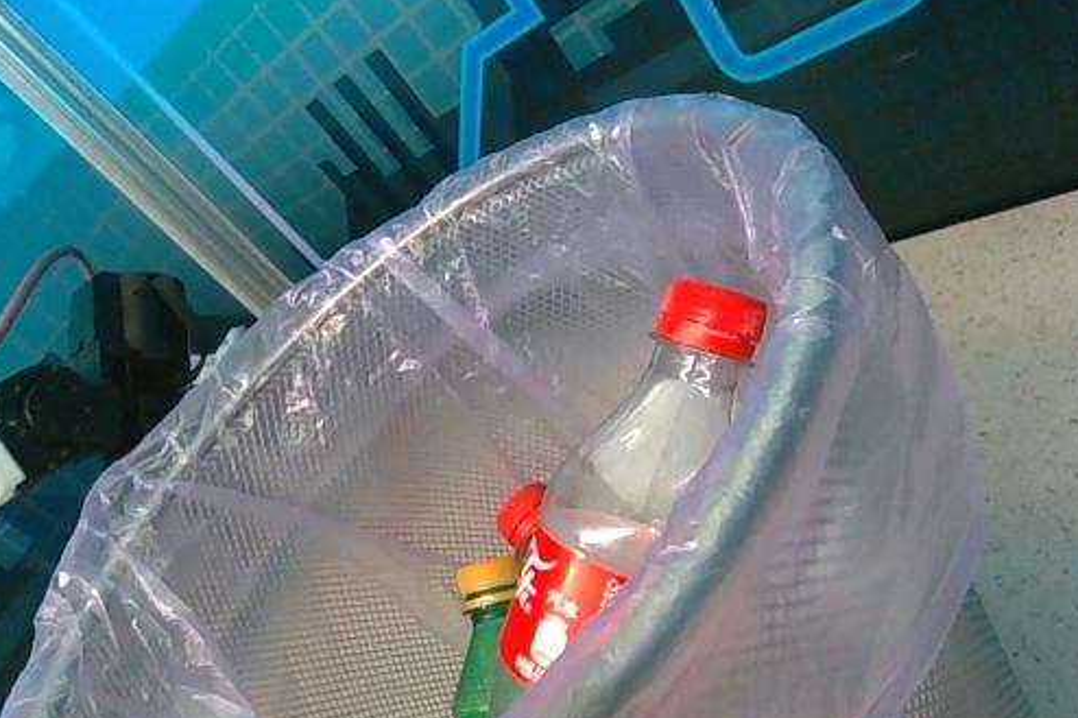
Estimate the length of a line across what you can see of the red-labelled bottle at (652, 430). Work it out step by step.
Real size ≈ 13.2 cm
Edge pixels: (508, 667), (737, 292)
Apparent size = √((737 - 508)² + (667 - 292)²) = 439 px
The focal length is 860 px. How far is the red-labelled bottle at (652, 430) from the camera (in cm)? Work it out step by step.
Distance = focal length × real size / apparent size = 860 × 13.2 / 439 = 25.9 cm
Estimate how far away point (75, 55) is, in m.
0.777
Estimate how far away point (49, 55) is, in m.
0.772
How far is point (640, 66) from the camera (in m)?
0.563
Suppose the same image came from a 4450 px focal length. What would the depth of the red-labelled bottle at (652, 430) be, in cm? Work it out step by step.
Distance = focal length × real size / apparent size = 4450 × 13.2 / 439 = 133.8 cm
